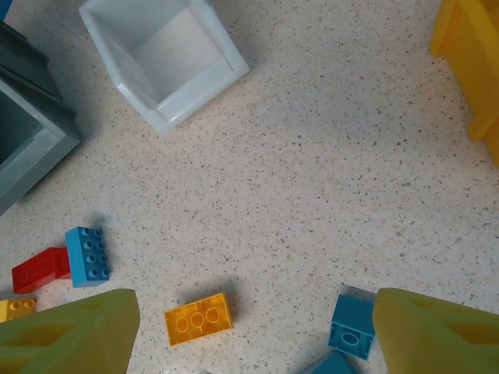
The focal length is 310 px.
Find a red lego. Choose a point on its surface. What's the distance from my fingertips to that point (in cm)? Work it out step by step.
Where the fingertips would meet: at (255, 303), depth ≈ 9.3 cm
Red lego: at (49, 265), depth ≈ 34.5 cm
Ahead = object depth - fingertip depth = 34.5 - 9.3 = 25.2 cm
Right of the fingertips ≈ -23.1 cm
Down from the fingertips ≈ 5.1 cm
Distance = √(ahead² + right² + down²) = √(25.2² + (-23.1)² + 5.1²) = 34.6 cm
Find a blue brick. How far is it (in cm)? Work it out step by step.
Pixel: (86, 245)
Edge pixels: (83, 227), (92, 286)
Apparent span = √((92 - 83)² + (286 - 227)²) = 60 px
Actual span ≈ 6.4 cm
Depth = focal length · actual span / apparent span = 310 · 6.4 / 60 = 33.1 cm
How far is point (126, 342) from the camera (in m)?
0.085
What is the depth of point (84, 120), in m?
0.419
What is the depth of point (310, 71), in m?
0.323
